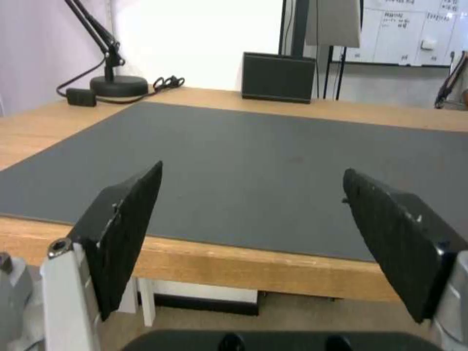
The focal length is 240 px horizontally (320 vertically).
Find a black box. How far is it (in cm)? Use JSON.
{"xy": [272, 77], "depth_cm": 66.7}
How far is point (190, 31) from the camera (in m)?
0.76
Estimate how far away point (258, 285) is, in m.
0.21
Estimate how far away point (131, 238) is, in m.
0.10
